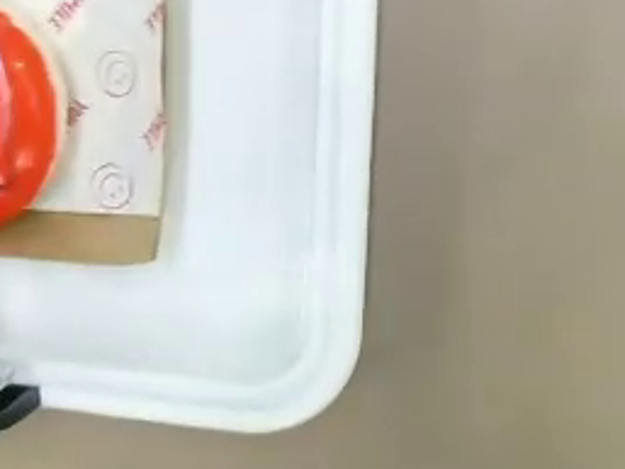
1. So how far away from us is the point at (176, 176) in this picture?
The depth is 337 mm.
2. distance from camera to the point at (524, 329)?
Its depth is about 337 mm.
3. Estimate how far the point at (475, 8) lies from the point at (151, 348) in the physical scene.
Straight line: 184 mm.
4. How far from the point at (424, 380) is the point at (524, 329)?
45 mm
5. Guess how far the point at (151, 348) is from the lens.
About 352 mm.
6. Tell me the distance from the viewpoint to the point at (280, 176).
The camera is 332 mm from the point at (280, 176).
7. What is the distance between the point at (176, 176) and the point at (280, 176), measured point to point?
Somewhere around 41 mm.
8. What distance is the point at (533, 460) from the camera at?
It's 349 mm away.
